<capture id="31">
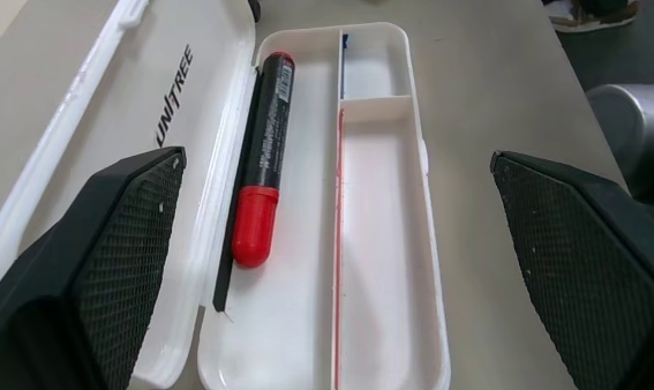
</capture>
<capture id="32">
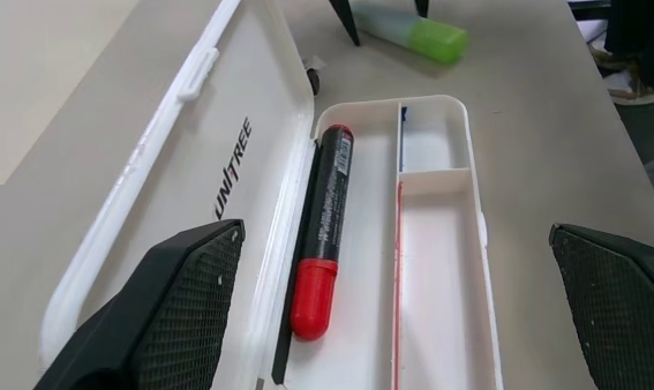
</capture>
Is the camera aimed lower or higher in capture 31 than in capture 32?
lower
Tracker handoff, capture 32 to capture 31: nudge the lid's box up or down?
up
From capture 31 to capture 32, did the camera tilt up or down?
up
